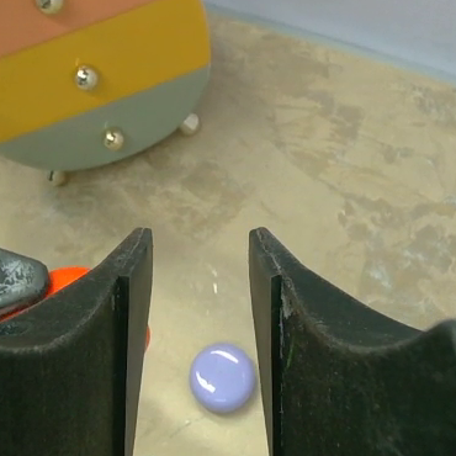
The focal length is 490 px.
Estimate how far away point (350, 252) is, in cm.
41.9
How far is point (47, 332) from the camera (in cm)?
7.2
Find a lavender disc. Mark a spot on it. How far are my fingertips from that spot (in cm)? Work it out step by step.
Where the fingertips would meet: at (200, 239), depth ≈ 15.0 cm
Lavender disc: at (223, 380), depth ≈ 35.6 cm
Ahead = object depth - fingertip depth = 35.6 - 15.0 = 20.6 cm
Right of the fingertips ≈ 1.5 cm
Down from the fingertips ≈ 12.6 cm
Straight-line distance = sqrt(ahead^2 + right^2 + down^2) = sqrt(20.6^2 + 1.5^2 + 12.6^2) = 24.2 cm
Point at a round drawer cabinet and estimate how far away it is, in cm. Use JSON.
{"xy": [74, 47], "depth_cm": 39.0}
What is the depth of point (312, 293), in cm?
9.2
